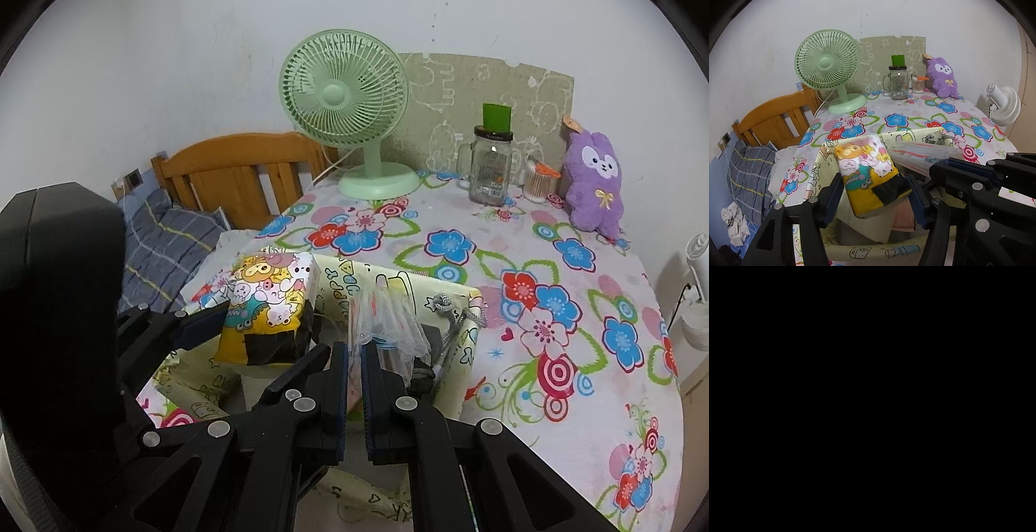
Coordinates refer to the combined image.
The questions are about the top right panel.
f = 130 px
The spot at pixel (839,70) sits 13.2 in from the camera.
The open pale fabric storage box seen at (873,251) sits 3.0 in from the camera.
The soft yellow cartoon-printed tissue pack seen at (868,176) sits 4.0 in from the camera.
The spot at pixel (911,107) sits 17.2 in from the camera.
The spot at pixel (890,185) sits 3.8 in from the camera.
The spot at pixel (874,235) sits 4.6 in from the camera.
